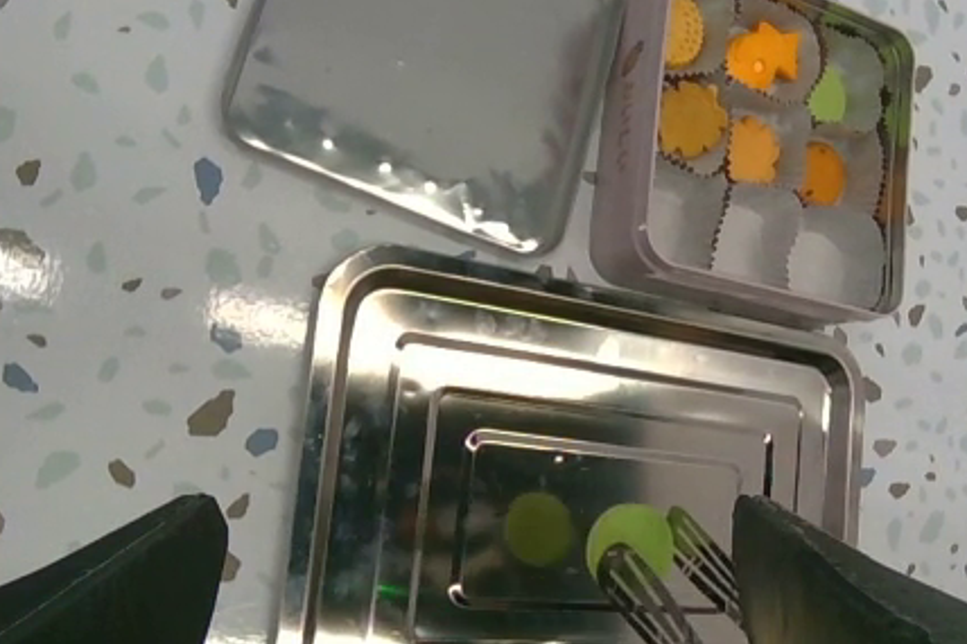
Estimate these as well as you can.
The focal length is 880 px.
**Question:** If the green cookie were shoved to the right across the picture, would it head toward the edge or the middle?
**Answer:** the edge

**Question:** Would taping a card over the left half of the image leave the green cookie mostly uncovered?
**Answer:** yes

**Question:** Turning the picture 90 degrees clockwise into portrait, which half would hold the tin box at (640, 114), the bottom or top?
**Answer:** bottom

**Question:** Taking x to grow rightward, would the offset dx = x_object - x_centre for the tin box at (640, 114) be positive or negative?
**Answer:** positive

